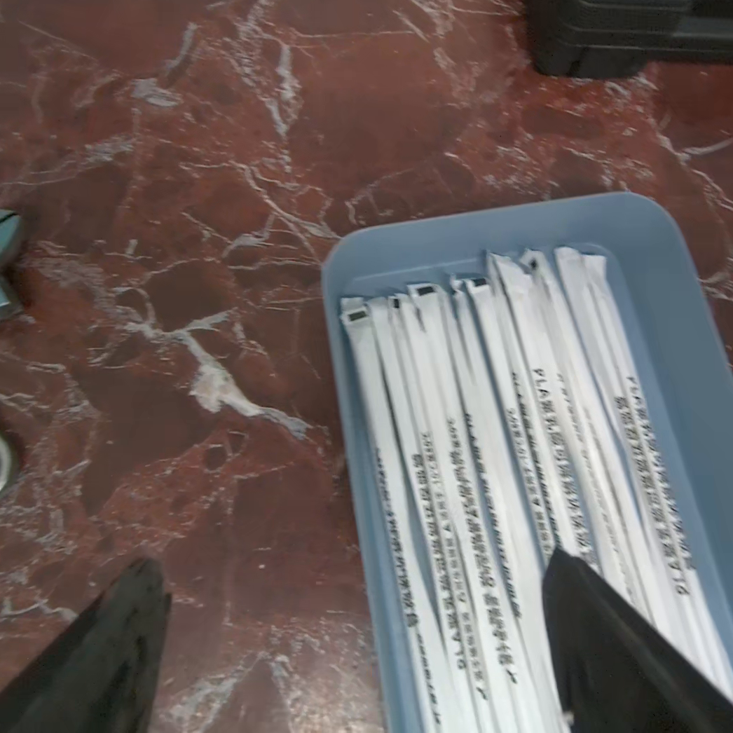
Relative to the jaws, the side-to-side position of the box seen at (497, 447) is 0.07 m to the right.
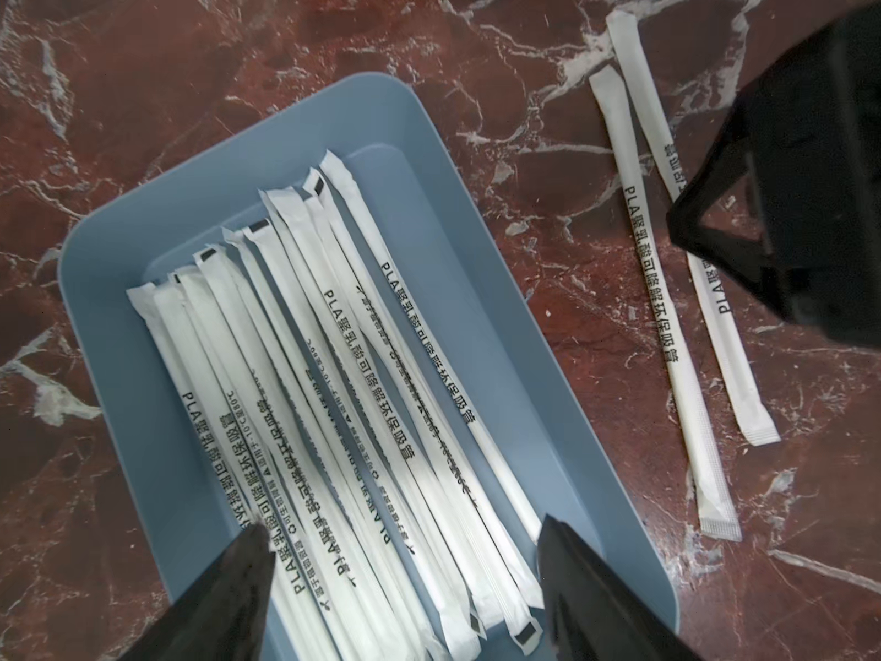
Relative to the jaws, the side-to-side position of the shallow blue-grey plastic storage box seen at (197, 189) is 0.10 m to the left.
